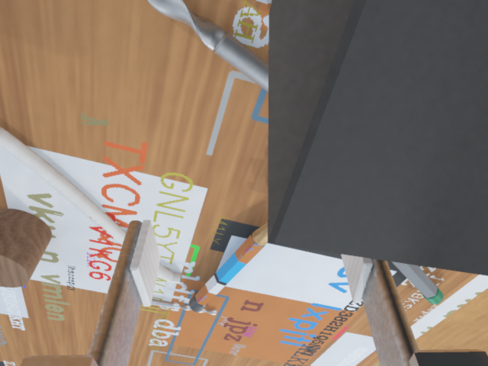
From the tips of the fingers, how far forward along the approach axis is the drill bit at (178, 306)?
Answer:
6.3 centimetres.
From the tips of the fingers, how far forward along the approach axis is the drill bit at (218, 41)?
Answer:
4.8 centimetres.
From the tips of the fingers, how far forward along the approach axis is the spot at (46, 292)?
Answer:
7.0 centimetres.
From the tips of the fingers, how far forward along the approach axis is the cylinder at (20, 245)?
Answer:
4.5 centimetres.
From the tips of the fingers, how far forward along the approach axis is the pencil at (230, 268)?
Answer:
5.0 centimetres.
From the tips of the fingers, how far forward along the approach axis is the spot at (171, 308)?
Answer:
6.6 centimetres.
